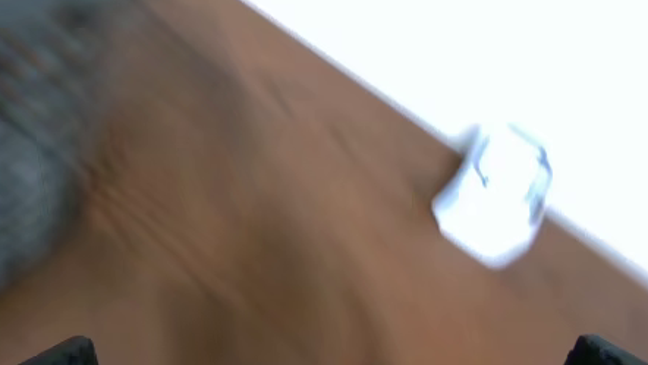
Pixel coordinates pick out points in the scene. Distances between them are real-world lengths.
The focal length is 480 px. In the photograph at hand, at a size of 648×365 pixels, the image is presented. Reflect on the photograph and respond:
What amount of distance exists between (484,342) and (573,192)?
25.0 cm

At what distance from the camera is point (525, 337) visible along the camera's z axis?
19.07 inches

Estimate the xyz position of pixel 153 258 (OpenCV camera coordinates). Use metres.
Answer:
(-0.132, 0.059, 0.366)

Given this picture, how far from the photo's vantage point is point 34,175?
24.0 cm

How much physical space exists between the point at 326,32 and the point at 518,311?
1.272ft

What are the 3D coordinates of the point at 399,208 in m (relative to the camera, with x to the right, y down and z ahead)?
(0.080, 0.028, 0.507)

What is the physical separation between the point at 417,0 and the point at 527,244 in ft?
1.010

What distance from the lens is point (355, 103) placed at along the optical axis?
1.870 ft

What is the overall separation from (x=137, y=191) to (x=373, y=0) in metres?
0.331

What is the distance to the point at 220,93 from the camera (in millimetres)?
489

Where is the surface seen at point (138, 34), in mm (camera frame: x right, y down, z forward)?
(-188, -150, 485)

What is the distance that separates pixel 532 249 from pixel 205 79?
0.419 meters

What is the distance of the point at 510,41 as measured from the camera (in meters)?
0.510

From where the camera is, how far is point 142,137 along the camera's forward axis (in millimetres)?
422

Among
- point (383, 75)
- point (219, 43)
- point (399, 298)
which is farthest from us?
point (383, 75)

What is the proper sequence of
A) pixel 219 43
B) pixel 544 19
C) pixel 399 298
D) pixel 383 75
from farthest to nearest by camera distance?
pixel 383 75 → pixel 219 43 → pixel 544 19 → pixel 399 298

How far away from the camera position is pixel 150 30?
0.494 m

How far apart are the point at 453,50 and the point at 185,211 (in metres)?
0.343

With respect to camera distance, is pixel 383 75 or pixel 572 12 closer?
pixel 572 12

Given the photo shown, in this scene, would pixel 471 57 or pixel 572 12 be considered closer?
pixel 572 12

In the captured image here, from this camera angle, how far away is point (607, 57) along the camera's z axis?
1.584 feet

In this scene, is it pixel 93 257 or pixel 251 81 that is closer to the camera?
pixel 93 257

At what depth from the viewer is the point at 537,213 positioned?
495mm
